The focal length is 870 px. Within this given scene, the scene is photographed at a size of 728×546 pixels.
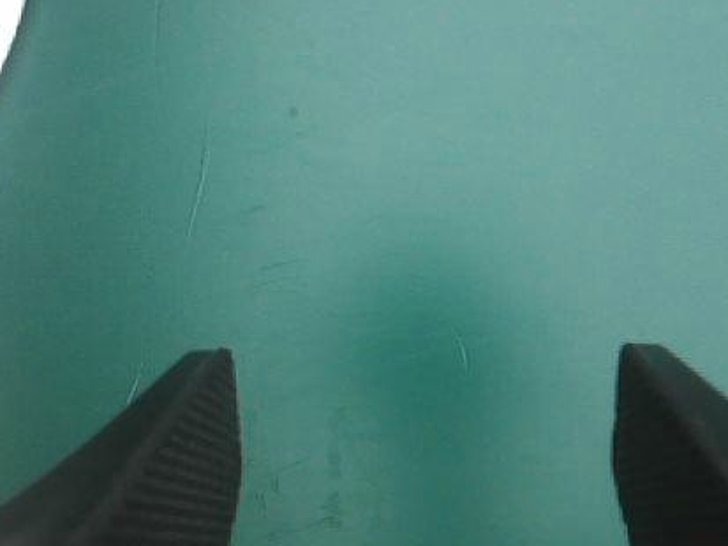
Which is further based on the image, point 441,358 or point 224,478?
point 441,358

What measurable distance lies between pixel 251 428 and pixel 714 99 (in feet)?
0.652

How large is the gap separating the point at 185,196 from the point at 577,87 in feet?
0.474

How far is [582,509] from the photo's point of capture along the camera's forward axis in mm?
302

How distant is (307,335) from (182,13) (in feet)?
0.408

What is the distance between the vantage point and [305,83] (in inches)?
12.15

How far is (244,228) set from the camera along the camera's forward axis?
1.013 feet

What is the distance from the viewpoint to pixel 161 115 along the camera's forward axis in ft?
1.019

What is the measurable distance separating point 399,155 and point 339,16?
5.5cm

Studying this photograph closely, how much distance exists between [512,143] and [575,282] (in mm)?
54

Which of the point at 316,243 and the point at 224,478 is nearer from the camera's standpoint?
the point at 224,478

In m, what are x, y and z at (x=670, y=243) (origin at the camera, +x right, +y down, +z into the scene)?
(0.107, -0.010, 0.301)

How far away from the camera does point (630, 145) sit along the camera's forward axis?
0.990 ft

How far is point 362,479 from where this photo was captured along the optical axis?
0.306 meters

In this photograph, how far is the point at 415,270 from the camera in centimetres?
30.6

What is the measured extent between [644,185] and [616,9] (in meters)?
0.065

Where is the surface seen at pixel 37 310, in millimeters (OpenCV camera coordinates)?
(-112, 12, 312)

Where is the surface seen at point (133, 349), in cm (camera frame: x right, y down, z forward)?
(-7.9, 2.6, 31.0)

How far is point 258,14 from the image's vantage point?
0.310 meters

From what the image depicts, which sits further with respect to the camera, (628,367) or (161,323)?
(161,323)

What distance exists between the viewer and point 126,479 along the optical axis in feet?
0.292
